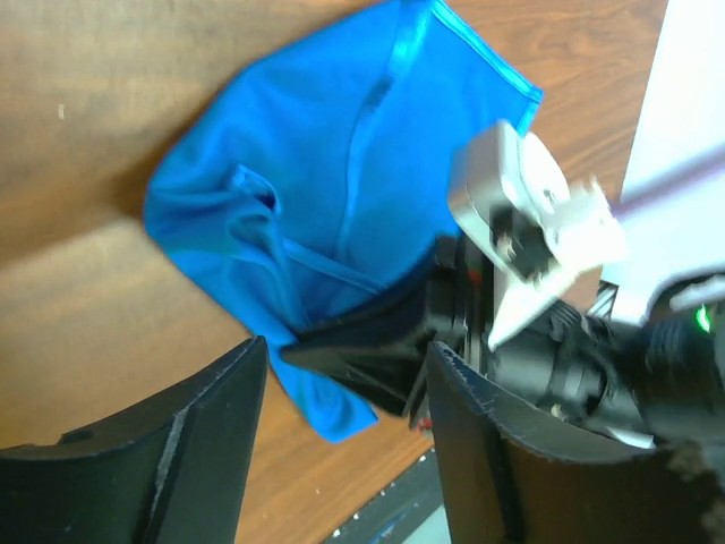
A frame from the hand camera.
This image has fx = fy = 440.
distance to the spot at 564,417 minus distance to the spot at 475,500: 0.123 meters
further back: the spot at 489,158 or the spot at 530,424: the spot at 489,158
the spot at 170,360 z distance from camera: 0.228 meters
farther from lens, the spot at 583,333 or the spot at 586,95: the spot at 586,95
